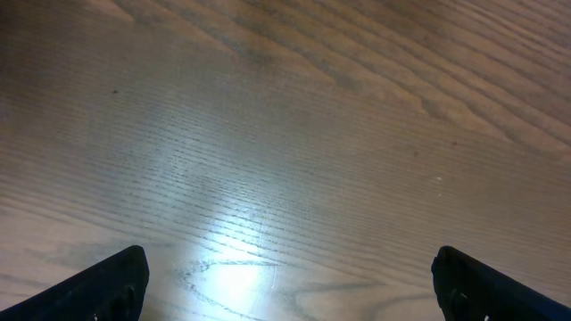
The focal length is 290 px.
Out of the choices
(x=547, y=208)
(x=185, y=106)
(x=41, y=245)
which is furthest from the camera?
(x=547, y=208)

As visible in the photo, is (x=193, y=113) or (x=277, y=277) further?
(x=277, y=277)

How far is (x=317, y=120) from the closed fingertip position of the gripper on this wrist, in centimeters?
17.2

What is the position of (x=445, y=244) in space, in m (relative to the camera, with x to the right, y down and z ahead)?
(0.167, 0.088, 0.304)

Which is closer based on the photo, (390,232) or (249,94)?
(249,94)

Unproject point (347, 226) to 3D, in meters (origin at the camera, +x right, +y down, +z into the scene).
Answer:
(0.059, 0.065, 0.286)

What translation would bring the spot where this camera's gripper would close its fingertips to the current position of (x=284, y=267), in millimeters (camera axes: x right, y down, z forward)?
(-3, 74, 198)

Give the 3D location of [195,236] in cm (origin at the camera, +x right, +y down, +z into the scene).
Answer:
(-8.7, 7.1, 27.4)

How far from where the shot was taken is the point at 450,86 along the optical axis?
25.3 cm

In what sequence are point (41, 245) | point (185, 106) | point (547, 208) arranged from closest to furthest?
point (185, 106) → point (41, 245) → point (547, 208)

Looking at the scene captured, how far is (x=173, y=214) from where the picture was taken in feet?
0.868

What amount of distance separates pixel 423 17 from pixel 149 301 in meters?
0.365

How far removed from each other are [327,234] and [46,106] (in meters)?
0.265

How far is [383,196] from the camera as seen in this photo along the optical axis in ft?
0.918

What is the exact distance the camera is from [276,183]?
265 mm

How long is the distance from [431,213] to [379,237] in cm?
5.7

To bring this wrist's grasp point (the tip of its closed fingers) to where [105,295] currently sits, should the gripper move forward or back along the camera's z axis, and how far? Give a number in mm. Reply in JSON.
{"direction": "back", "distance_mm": 21}

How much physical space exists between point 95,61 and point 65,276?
205 mm

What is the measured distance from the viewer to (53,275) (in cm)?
27.1

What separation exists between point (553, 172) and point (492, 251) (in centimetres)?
10.1

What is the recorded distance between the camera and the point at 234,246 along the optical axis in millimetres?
281

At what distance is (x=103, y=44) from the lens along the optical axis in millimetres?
218

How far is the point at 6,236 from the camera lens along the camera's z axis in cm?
25.6

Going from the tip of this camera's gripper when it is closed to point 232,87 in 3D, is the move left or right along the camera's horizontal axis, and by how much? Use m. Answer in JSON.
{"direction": "left", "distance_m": 0.044}

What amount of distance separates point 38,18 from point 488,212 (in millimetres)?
429

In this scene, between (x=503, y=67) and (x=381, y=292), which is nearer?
(x=503, y=67)

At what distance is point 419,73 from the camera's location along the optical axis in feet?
0.811
